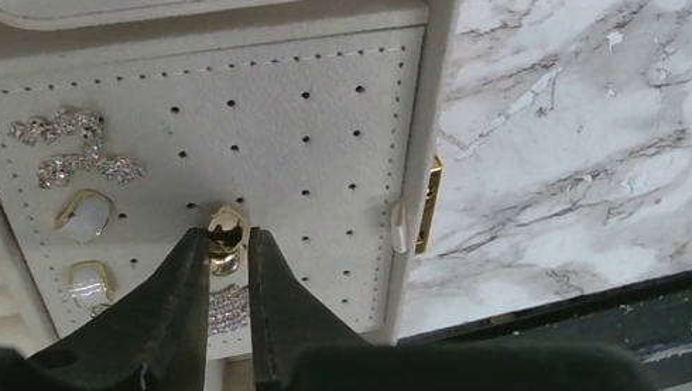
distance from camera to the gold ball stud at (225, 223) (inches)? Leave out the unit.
5.9

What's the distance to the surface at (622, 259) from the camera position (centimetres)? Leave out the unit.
36.5

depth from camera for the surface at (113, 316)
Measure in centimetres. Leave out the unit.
8.7

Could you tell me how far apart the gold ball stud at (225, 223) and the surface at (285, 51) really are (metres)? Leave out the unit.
0.048

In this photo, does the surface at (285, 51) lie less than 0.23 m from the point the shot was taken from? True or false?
true

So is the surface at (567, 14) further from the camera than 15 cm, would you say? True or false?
true

